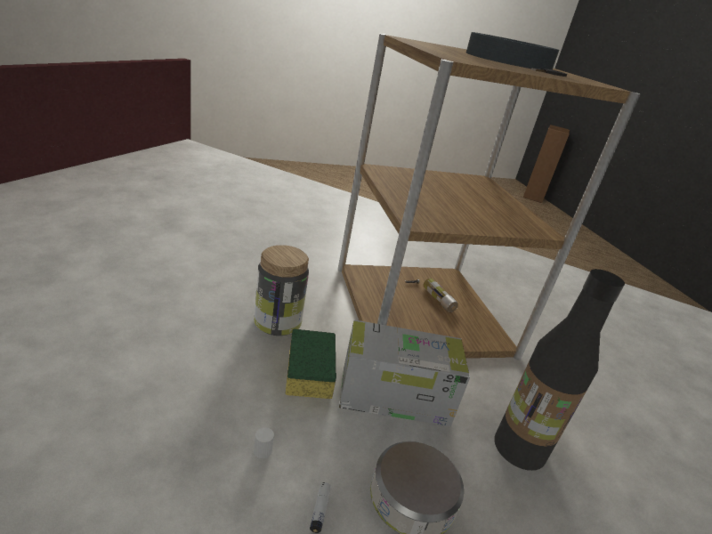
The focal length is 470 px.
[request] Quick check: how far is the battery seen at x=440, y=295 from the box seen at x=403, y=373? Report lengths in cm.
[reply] 25.4
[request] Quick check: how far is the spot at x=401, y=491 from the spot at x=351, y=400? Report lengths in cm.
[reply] 13.1
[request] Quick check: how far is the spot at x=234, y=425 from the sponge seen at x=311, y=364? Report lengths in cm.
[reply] 10.8
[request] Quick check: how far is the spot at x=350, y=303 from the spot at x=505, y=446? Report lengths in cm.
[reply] 31.1
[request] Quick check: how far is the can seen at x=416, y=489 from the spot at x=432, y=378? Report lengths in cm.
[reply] 12.0
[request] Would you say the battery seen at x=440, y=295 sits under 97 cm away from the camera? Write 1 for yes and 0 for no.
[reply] 1
